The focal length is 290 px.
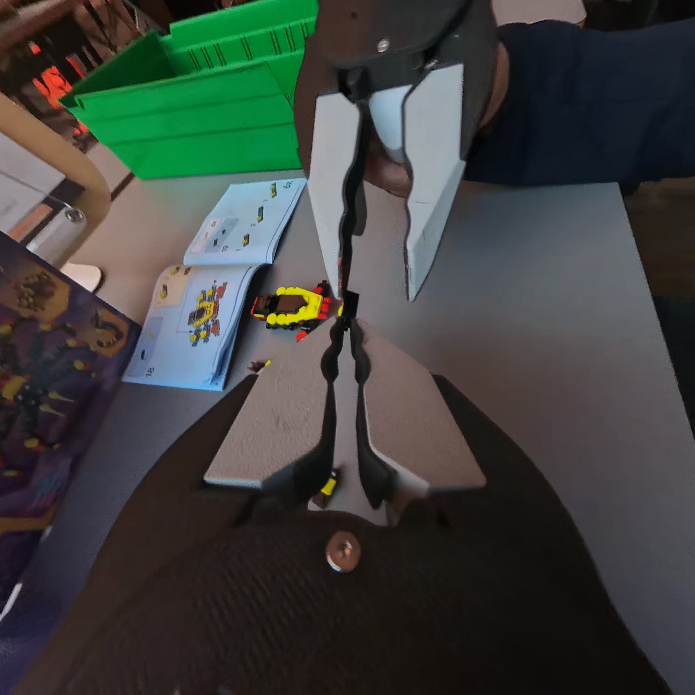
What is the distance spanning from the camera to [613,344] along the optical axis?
0.584 ft

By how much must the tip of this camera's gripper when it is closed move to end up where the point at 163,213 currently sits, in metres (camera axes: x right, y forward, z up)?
(-0.229, 0.210, 0.151)

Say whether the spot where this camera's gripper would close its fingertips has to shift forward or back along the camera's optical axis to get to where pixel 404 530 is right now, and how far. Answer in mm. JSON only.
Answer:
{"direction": "back", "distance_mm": 100}

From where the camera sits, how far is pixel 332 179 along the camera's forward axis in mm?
149

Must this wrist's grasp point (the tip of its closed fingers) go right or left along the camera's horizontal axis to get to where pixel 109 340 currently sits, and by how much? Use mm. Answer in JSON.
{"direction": "left", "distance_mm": 190}

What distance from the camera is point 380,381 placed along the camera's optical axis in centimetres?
9.3

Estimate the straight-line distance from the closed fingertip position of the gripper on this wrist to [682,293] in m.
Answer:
1.30

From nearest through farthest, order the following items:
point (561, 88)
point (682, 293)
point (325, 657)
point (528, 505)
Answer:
point (325, 657) → point (528, 505) → point (561, 88) → point (682, 293)

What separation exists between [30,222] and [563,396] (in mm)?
414

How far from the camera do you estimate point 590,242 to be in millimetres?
216

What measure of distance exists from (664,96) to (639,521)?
0.28m

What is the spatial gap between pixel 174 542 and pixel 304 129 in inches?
7.09

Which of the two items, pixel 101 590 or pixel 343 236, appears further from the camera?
pixel 343 236

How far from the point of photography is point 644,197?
111.2 cm

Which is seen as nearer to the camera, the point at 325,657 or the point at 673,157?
the point at 325,657

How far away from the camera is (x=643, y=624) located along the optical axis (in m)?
0.12

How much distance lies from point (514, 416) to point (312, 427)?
142 mm

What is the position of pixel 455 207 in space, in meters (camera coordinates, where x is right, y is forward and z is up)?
(0.098, 0.264, 0.126)

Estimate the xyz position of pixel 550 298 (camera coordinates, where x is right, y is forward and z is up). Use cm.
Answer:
(14.0, 20.1, 3.4)

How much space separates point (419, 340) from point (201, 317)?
178mm

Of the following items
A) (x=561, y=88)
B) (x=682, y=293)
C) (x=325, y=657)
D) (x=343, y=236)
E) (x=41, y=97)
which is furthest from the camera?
(x=41, y=97)

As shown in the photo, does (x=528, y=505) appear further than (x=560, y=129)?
No

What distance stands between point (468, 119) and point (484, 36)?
33 millimetres

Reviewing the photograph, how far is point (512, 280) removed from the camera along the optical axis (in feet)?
0.70

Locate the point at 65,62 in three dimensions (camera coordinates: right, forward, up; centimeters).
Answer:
(-133.9, 138.5, 135.6)

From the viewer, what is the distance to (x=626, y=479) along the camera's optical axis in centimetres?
14.5

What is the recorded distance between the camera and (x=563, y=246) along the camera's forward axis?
0.22 meters
